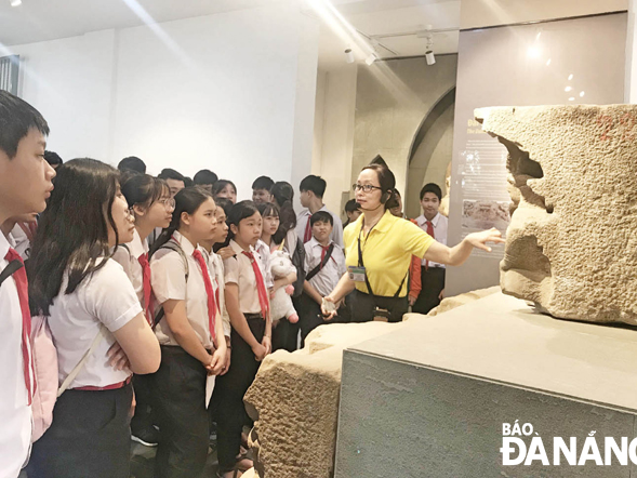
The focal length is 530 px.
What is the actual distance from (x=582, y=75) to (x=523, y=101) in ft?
1.19

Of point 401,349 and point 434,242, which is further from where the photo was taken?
point 434,242

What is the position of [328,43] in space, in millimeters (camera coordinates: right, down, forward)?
(134, -2690, 7310)

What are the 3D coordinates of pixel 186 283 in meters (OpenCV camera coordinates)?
(-0.61, 0.21, 2.45)

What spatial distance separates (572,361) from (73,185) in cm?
157

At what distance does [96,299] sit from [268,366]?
0.57 m

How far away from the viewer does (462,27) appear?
374 cm

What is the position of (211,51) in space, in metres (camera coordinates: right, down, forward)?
(-1.23, -2.15, 6.08)

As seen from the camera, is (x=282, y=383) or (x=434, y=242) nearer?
(x=282, y=383)

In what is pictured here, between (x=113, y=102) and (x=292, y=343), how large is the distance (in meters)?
4.48

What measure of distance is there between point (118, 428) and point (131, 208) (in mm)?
1111

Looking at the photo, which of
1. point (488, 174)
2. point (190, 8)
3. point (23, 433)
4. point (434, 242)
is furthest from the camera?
point (190, 8)

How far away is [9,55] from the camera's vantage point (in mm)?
7491

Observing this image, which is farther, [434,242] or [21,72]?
[21,72]

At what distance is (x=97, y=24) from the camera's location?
263 inches

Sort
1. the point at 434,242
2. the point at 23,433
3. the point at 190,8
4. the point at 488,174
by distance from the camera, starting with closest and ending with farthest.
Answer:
the point at 23,433, the point at 434,242, the point at 488,174, the point at 190,8

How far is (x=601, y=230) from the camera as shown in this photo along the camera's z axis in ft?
5.96

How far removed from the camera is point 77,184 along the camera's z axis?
1.72m

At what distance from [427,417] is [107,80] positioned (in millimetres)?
6704

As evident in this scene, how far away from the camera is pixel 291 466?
1.56 m

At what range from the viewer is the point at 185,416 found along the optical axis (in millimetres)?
2340

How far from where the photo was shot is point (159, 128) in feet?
21.2

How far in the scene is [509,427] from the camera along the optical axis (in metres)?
1.13
